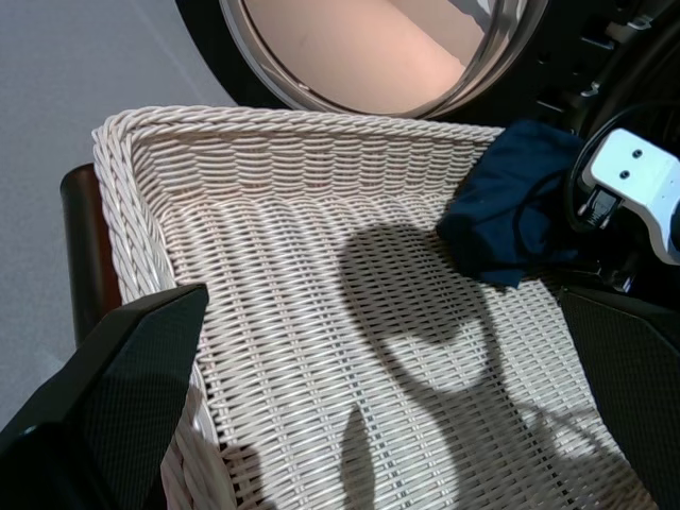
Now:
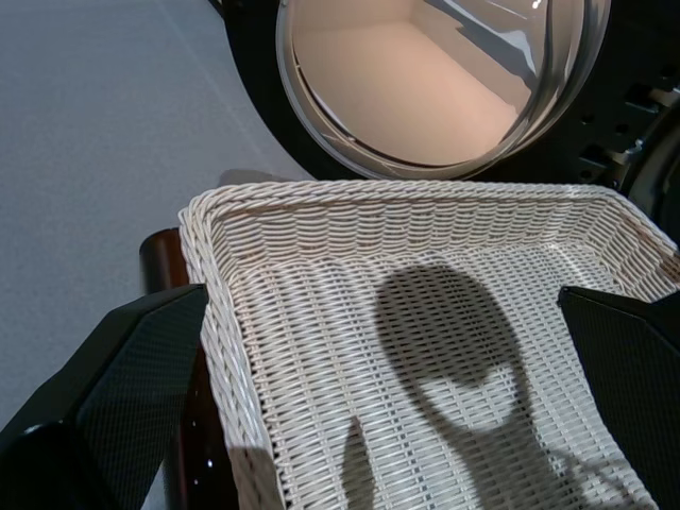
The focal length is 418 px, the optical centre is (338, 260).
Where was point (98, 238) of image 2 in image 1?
[37, 206]
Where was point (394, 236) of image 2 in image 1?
[345, 177]
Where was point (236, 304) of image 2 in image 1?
[169, 246]
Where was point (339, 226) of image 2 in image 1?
[284, 162]
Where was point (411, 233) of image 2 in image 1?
[363, 174]
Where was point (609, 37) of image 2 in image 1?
out of view
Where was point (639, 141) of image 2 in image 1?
[595, 84]
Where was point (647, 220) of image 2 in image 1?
hidden
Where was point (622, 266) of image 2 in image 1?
hidden
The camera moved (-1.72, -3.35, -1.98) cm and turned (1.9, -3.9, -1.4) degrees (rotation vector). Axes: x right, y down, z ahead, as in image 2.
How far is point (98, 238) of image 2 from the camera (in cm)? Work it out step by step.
Match in image 1: (37, 206)
Lens distortion: small
Corrected for the turn = (37, 206) rotated by (-1.9, 3.9, 1.4) degrees = (80, 215)
Parallax in y = 215 - 238 = -23 px
Pixels from centre = 215 - 260 = -45 px
Depth = (focal length * move down - pixels from centre * move ahead) / parallax = (418 * (-3.35) - (-45) * (-1.98)) / (-23) = (-1400.3 - 89.1) / (-23) = -1489.4 / (-23) = 64.8 cm
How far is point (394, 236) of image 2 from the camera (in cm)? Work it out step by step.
Match in image 1: (345, 177)
Lens distortion: small
Corrected for the turn = (345, 177) rotated by (-1.9, 3.9, 1.4) degrees = (375, 192)
Parallax in y = 192 - 236 = -44 px
Pixels from centre = 192 - 260 = -68 px
Depth = (focal length * move down - pixels from centre * move ahead) / parallax = (418 * (-3.35) - (-68) * (-1.98)) / (-44) = (-1400.3 - 134.64) / (-44) = -1534.94 / (-44) = 34.9 cm
